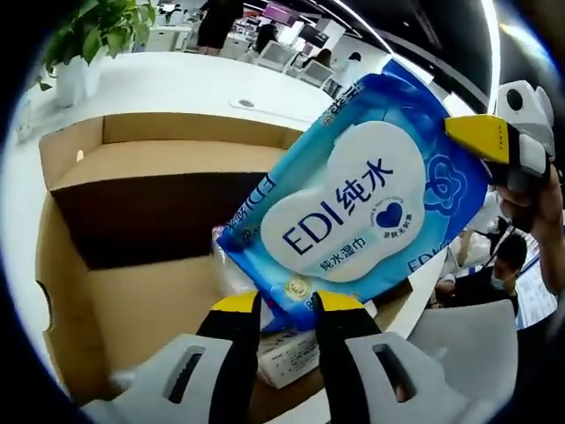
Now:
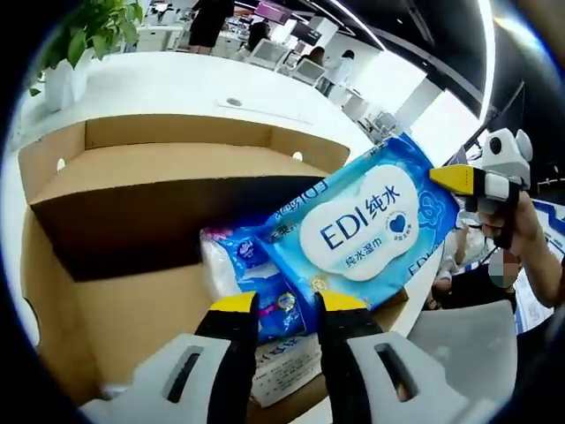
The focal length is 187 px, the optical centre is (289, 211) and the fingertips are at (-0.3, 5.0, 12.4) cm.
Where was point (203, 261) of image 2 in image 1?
[214, 253]
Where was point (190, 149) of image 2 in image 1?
[205, 147]
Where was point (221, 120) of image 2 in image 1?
[232, 120]
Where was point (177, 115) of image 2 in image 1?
[190, 114]
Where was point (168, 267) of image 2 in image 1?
[179, 257]
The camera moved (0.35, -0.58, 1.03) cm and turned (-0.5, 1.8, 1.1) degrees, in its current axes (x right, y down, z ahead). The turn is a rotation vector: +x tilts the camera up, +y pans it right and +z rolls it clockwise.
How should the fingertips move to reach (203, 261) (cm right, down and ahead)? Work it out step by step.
Same point in image 1: (214, 253)
Lens distortion: small
Corrected for the turn = (214, 253) rotated by (0.5, -1.8, -1.1) degrees = (208, 253)
Parallax in y = 253 - 261 = -8 px, too small to triangulate
Depth by eye ≈ 14.6 cm
Right of the camera ≈ -7.4 cm
Down from the camera ≈ 4.4 cm
From the fingertips = (right, down, depth) - fingertips = (-7.4, 4.4, 14.6) - (-0.3, 5.0, 12.4) = (-7.1, -0.6, 2.2) cm
Between the fingers? no
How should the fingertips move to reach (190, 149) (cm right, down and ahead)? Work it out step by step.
Same point in image 1: (205, 147)
Lens distortion: too large to triangulate
Depth by eye ≈ 18.5 cm
Right of the camera ≈ -11.4 cm
Down from the camera ≈ -7.0 cm
From the fingertips = (right, down, depth) - fingertips = (-11.4, -7.0, 18.5) - (-0.3, 5.0, 12.4) = (-11.1, -12.0, 6.1) cm
Between the fingers? no
